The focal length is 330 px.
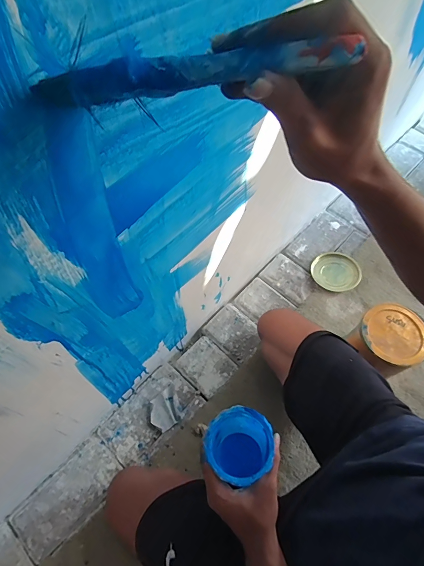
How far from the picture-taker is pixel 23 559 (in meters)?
0.617

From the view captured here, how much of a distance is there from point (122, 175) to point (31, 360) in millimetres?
268

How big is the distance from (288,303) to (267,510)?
528 mm

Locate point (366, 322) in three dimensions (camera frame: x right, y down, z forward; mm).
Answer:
(306, 78, 660)

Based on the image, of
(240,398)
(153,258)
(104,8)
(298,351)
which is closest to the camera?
(104,8)

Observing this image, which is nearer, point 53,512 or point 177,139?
point 177,139

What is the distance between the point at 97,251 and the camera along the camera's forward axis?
0.401 meters

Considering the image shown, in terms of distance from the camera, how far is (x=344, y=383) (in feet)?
1.807

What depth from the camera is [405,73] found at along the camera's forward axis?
0.913m

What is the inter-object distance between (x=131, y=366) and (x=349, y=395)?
16.23 inches

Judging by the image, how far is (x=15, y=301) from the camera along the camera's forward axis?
13.98 inches

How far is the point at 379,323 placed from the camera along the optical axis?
65.8cm

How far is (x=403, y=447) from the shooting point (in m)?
0.428

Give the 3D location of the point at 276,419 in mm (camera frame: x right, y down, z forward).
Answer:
(142, 299, 730)

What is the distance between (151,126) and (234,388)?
590 millimetres

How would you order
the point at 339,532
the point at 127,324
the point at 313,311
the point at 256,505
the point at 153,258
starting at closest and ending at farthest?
the point at 339,532
the point at 256,505
the point at 153,258
the point at 127,324
the point at 313,311

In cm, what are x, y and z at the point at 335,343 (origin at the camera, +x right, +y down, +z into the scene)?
(22.4, 10.9, 60.6)

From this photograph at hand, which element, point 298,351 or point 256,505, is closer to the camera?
point 256,505

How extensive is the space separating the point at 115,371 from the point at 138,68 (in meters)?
0.550

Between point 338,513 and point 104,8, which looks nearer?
point 104,8

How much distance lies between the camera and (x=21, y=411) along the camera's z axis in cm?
48.1

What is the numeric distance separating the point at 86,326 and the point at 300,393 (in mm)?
376

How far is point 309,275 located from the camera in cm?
90.0
